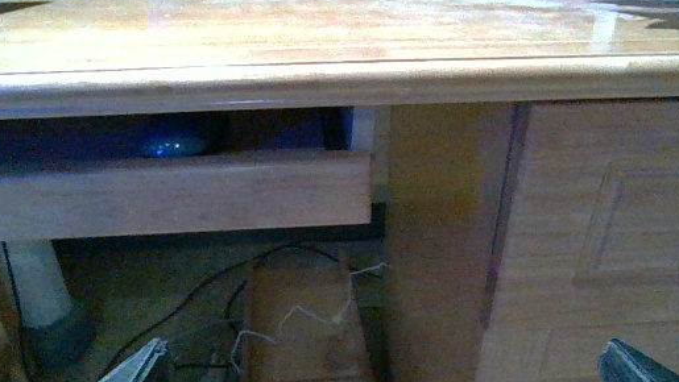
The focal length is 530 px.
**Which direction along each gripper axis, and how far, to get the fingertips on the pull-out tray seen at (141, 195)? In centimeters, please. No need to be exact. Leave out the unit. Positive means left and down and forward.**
14, 7, 23

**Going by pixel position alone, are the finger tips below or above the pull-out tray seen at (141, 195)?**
Below

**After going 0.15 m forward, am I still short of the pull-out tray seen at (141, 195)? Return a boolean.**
True

